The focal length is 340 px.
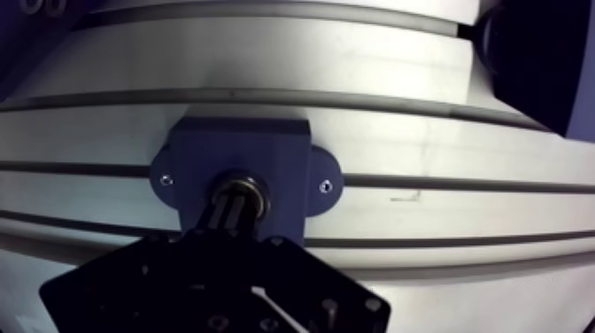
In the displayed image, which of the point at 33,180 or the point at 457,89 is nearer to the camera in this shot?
the point at 457,89

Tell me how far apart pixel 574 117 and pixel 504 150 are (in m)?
0.085

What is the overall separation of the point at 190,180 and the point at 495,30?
0.192 metres

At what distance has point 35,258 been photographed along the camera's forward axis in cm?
22.8

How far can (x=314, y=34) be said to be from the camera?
0.560 feet

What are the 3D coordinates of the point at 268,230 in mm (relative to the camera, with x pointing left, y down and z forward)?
(15, 32, 194)

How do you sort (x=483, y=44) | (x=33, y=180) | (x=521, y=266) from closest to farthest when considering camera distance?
(x=483, y=44), (x=33, y=180), (x=521, y=266)

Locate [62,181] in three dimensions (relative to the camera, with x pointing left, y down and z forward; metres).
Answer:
(0.172, 0.004, 0.210)

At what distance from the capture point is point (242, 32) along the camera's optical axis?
0.557 feet

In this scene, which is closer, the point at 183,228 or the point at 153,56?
the point at 153,56

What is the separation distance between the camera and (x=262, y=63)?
17.8 cm

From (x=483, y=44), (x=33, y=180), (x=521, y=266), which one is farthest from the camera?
(x=521, y=266)

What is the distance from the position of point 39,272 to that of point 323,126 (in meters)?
0.278

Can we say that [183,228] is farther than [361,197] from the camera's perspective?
No

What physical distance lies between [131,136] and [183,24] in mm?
78

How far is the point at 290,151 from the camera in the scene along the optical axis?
6.86 inches

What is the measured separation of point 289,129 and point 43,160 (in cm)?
18.5

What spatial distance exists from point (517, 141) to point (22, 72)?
0.332 metres

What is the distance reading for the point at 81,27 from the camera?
0.165 metres

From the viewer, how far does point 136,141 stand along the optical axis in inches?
7.77

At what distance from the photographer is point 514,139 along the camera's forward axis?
19.8 cm

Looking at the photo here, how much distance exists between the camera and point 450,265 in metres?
0.246

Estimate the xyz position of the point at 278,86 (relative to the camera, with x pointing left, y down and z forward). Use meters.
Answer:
(0.009, -0.049, 0.183)
